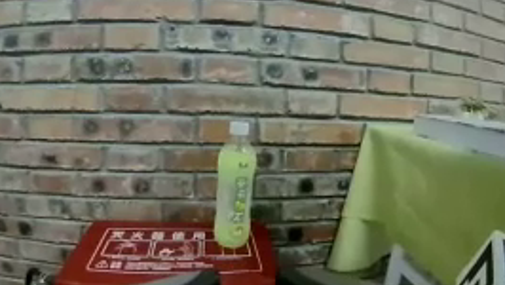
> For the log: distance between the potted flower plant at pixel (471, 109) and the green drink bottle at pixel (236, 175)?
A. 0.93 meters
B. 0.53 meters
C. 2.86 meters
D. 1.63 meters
B
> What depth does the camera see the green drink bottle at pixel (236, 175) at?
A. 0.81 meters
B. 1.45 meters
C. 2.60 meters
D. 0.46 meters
D
